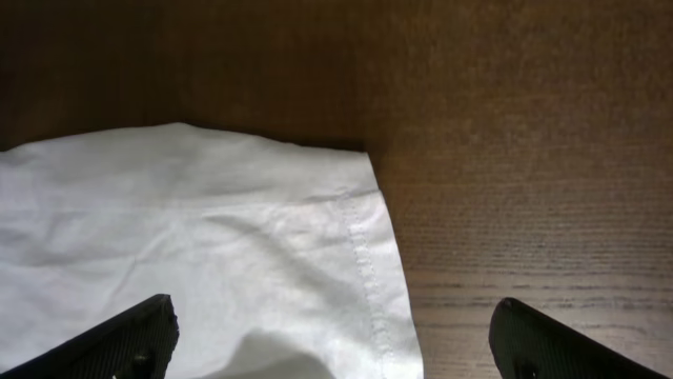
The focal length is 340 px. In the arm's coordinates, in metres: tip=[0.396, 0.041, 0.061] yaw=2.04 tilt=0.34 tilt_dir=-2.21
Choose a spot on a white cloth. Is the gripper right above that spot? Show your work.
White cloth: pixel (232, 221)
Where the gripper would land: (357, 244)
Offset right in the image ≈ -0.064 m
Offset up in the image ≈ 0.008 m
Image right, in the arm's axes = (cos(yaw), sin(yaw)) = (cos(2.04), sin(2.04)) = (-0.452, 0.892)
Image up, in the arm's axes = (-sin(yaw), cos(yaw)) = (-0.892, -0.452)
Move = offset right × image right + offset up × image up = -0.064 × (-0.452, 0.892) + 0.008 × (-0.892, -0.452) = (0.022, -0.061) m
New position = tip + move = (0.396, 0.041) + (0.022, -0.061) = (0.418, -0.020) m
Length of the move = √(0.022² + (-0.061)²) = 0.065 m
Lined up (within 0.02 m)? 0.065 ≥ 0.02, so no
